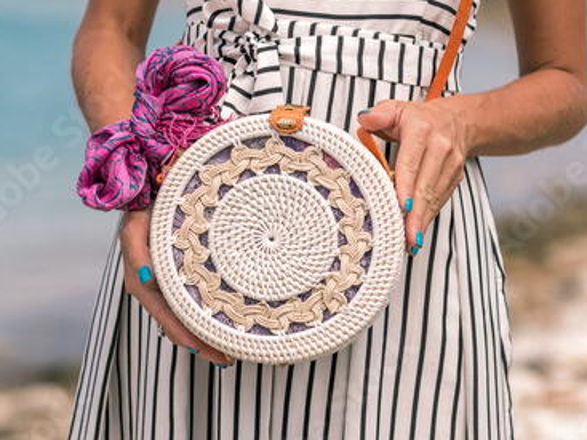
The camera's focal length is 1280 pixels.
How far back from the lens is the round rattan bag? Roughly is fine. Reply in plain English.
The depth is 979 millimeters.
Could you tell me the width of the round rattan bag? Roughly is fine. Reply in plain English.
Something like 193 millimeters.
Give me the range from the camera to the pink silk scarf @ (152, 128). Roughly is fine. Reply in plain English.
Somewhere near 991 millimeters.
